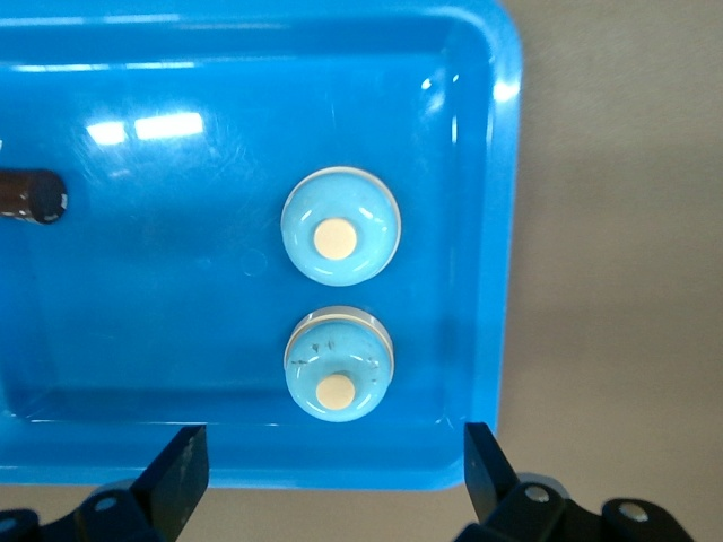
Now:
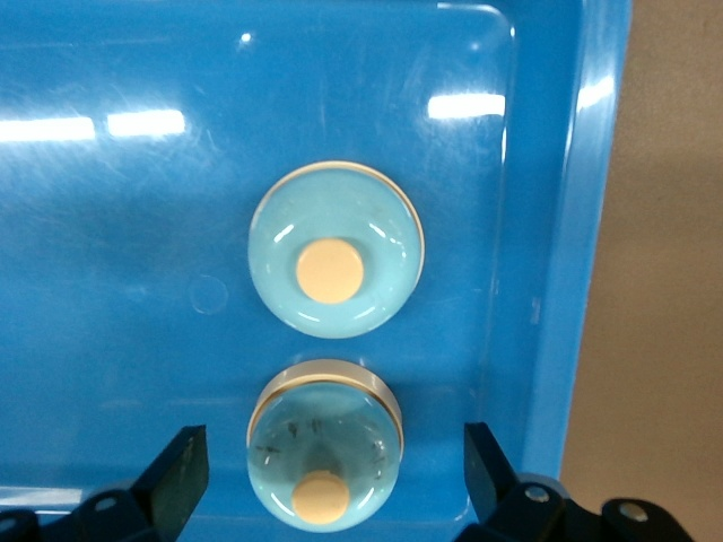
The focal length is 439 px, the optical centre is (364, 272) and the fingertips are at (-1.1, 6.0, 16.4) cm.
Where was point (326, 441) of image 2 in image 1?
[338, 355]
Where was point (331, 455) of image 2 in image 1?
[342, 364]
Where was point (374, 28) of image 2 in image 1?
[360, 73]
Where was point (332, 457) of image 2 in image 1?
[342, 366]
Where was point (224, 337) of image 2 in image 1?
[266, 292]
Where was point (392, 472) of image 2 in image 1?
[384, 378]
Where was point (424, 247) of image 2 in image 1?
[400, 223]
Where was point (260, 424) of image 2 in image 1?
[294, 346]
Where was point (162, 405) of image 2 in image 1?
[226, 341]
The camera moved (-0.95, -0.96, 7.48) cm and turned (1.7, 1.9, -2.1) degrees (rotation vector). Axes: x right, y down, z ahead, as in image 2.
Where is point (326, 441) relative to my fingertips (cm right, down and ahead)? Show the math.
In image 1: (338, 355)
Lens distortion: small
Without the rotation = (338, 355) rotated by (-1.7, -1.9, 2.1) degrees = (320, 368)
Disparity in y = 368 − 441 = -73 px
Pixels from centre = 368 − 272 = 96 px
Depth = (focal length × move down − pixels from centre × move ahead) ÷ disparity = (439 × (-0.96) − 96 × 7.48) ÷ (-73) = (-421.44 − 718.08) ÷ (-73) = -1139.52 ÷ (-73) = 15.6 cm
Right of the camera = (x − centre x) × depth ÷ focal length = (326 − 364) × 15.6 ÷ 439 = -1.4 cm
Down from the camera = (y − centre y) × depth ÷ focal length = (441 − 272) × 15.6 ÷ 439 = 6.0 cm
Offset = (right, down, depth) − fingertips = (-1.4, 6.0, 15.6) − (-1.1, 6.0, 16.4) = (-0.3, 0.0, -0.8) cm
Would the fingertips close on that exact spot? yes
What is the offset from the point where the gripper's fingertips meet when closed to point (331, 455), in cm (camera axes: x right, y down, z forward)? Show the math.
In image 1: (342, 364)
Lens distortion: small
Without the rotation = (342, 364) rotated by (-1.7, -1.9, 2.1) degrees = (324, 377)
Disparity in y = 377 − 455 = -78 px
Pixels from centre = 377 − 272 = 105 px
Depth = (focal length × move down − pixels from centre × move ahead) ÷ disparity = (439 × (-0.96) − 105 × 7.48) ÷ (-78) = (-421.44 − 785.4) ÷ (-78) = -1206.84 ÷ (-78) = 15.5 cm
Right of the camera = (x − centre x) × depth ÷ focal length = (331 − 364) × 15.5 ÷ 439 = -1.2 cm
Down from the camera = (y − centre y) × depth ÷ focal length = (455 − 272) × 15.5 ÷ 439 = 6.5 cm
Offset = (right, down, depth) − fingertips = (-1.2, 6.5, 15.5) − (-1.1, 6.0, 16.4) = (-0.1, 0.5, -0.9) cm
Would the fingertips close on that exact spot? yes
